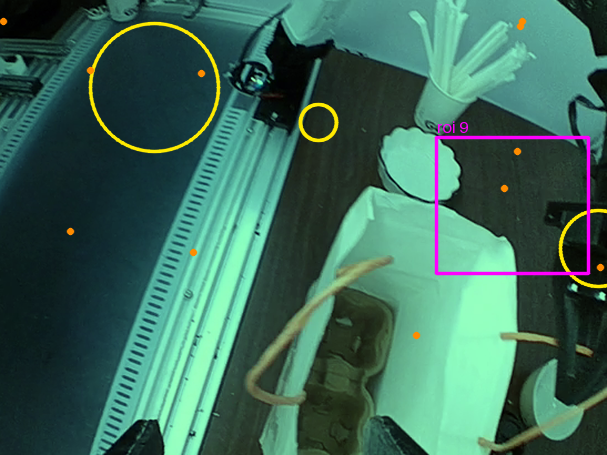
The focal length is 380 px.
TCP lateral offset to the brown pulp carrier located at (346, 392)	right by 9.9 cm
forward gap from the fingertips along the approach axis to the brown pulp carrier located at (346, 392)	23.3 cm
